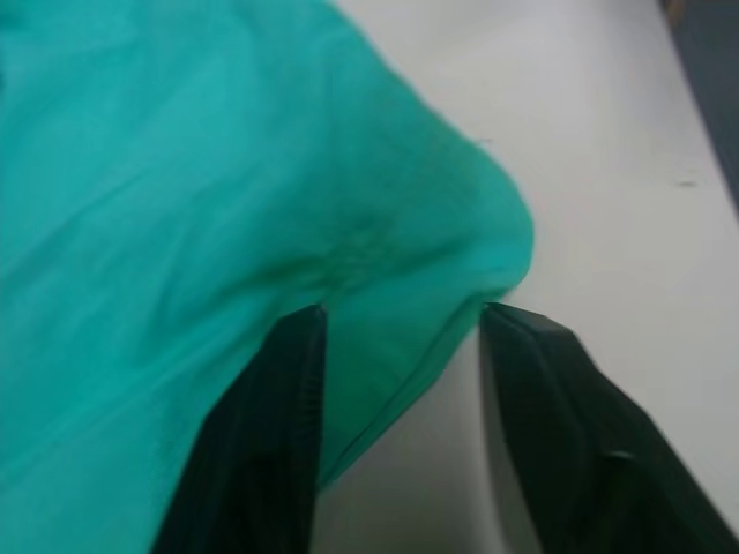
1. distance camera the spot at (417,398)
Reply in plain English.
In this image, the depth of the spot at (417,398) is roughly 9.8 cm.
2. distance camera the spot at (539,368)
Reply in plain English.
In this image, the depth of the spot at (539,368) is roughly 7.1 cm.
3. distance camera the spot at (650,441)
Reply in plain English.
In this image, the depth of the spot at (650,441) is roughly 6.3 cm.
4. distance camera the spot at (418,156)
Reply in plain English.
In this image, the depth of the spot at (418,156) is roughly 11.2 cm.
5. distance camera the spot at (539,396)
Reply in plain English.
In this image, the depth of the spot at (539,396) is roughly 7.2 cm.
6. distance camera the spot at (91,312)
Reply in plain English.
In this image, the depth of the spot at (91,312) is roughly 10.9 cm.
